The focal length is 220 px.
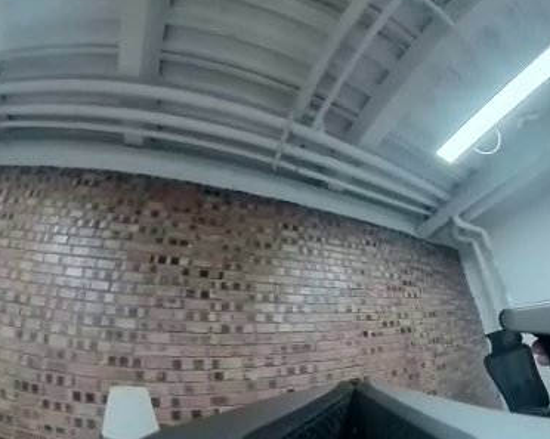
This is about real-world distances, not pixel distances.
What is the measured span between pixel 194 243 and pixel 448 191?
8.779 feet

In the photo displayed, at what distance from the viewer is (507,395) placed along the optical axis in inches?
22.54

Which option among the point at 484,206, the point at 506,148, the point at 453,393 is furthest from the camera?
the point at 484,206

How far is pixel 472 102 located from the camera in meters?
1.418

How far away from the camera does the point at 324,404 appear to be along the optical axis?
0.229 feet

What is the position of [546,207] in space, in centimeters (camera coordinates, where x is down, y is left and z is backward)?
(-33.8, -272.2, -124.0)

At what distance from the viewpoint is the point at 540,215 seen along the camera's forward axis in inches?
50.78

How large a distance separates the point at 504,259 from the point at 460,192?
3.210ft

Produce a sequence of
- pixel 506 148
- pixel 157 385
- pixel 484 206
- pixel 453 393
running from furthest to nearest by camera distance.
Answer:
pixel 484 206 → pixel 506 148 → pixel 453 393 → pixel 157 385

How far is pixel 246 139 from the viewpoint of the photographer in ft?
4.993

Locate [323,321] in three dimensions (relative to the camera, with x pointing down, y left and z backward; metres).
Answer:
(0.632, -0.274, -1.267)

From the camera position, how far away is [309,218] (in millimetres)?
1769

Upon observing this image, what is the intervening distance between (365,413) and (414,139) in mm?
2365

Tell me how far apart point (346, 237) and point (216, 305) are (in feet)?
3.710

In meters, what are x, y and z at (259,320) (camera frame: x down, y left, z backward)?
(0.549, 0.109, -1.190)

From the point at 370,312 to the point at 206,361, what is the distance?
3.655 ft

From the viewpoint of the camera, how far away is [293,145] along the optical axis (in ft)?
5.210

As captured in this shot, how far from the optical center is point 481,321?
166.0 centimetres

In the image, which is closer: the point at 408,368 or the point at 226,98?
the point at 408,368

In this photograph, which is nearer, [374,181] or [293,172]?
[374,181]

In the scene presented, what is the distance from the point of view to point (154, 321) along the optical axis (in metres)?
1.054

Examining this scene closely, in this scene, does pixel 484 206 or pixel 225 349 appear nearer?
pixel 225 349

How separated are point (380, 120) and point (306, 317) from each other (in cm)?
147.2
